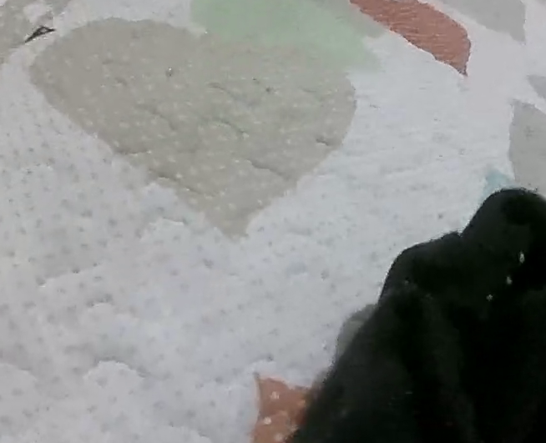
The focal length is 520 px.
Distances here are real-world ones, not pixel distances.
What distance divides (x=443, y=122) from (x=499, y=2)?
24.3 centimetres

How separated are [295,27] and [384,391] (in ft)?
0.633

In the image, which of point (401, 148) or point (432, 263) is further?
point (401, 148)

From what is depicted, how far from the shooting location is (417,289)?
0.118 meters

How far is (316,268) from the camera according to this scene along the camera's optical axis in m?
0.157

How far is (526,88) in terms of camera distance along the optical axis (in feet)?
0.989

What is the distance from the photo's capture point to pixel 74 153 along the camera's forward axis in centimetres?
15.5

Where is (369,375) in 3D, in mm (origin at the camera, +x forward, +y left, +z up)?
(111, -22, -35)

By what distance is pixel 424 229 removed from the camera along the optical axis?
183 mm

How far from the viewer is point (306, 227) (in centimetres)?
16.6

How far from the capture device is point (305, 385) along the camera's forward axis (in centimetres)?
13.1

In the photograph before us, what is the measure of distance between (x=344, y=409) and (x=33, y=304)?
0.270ft

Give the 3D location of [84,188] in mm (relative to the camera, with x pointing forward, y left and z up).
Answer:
(148, 57, 12)

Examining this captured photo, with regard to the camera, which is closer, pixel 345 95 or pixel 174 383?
pixel 174 383

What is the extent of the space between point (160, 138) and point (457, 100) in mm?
160

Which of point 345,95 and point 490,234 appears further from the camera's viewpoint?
point 345,95

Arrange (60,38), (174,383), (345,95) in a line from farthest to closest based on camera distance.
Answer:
(345,95), (60,38), (174,383)

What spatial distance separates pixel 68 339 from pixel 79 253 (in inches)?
1.01

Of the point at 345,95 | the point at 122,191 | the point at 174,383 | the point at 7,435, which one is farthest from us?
the point at 345,95

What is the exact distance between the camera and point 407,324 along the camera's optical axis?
114 mm

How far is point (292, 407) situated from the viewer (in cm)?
12.6

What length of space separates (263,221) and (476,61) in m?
0.214

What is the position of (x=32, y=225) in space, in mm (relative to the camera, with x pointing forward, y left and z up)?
(135, 68, 2)
